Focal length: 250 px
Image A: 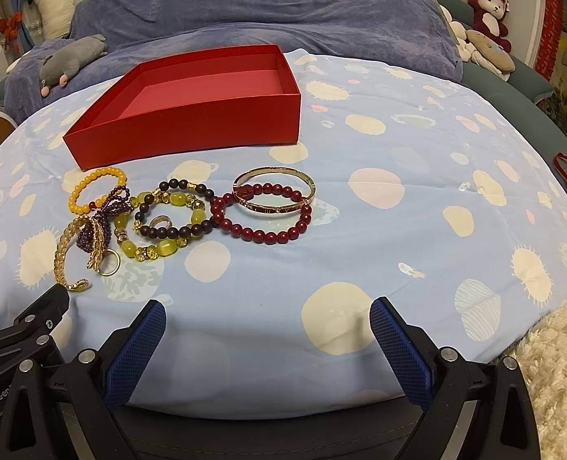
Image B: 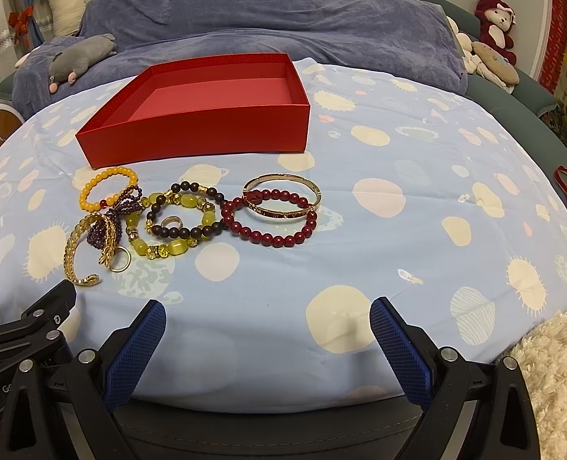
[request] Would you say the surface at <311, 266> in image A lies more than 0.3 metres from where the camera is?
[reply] No.
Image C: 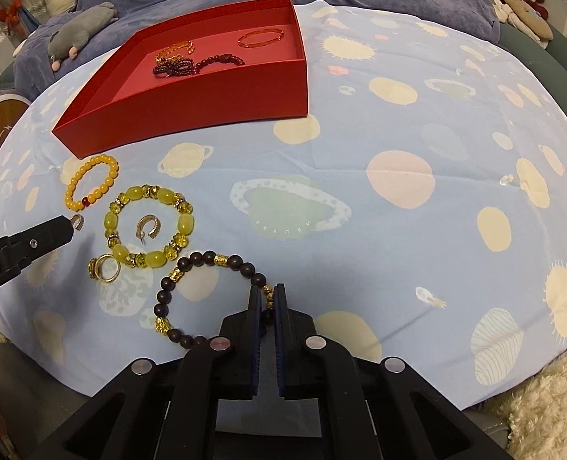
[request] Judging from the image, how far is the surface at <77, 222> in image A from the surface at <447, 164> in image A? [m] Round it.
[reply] 0.35
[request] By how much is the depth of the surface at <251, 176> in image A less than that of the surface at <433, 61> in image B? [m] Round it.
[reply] 0.65
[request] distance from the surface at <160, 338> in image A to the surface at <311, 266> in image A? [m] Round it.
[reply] 0.10
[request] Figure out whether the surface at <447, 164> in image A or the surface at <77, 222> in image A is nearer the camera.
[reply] surface at <77, 222> in image A
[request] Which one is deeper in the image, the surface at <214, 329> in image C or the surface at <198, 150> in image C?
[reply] surface at <198, 150> in image C
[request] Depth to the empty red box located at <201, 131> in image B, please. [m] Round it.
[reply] 0.21
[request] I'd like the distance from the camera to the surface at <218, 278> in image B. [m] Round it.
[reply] 0.16
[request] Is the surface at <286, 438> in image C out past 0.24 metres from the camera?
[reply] No.
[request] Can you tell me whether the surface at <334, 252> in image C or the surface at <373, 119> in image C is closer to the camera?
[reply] surface at <334, 252> in image C
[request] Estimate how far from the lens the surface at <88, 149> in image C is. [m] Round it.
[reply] 0.19
